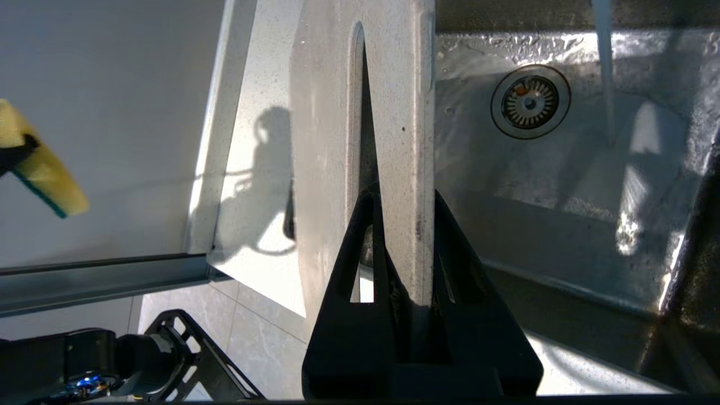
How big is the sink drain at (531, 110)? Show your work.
Real size ≈ 11.4 cm
Endpoints: (531, 66), (531, 138)
Size in pixels = 138 − 66 = 72 px
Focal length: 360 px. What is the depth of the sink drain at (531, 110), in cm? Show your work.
Distance from the camera = focal length × real size ÷ size in pixels = 360 × 11.4 ÷ 72 = 57.0 cm
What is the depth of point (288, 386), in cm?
161.9
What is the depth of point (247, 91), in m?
0.608
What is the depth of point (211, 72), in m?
0.588
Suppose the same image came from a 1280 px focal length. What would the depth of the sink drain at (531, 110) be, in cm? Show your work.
Distance from the camera = focal length × real size ÷ size in pixels = 1280 × 11.4 ÷ 72 = 202.7 cm
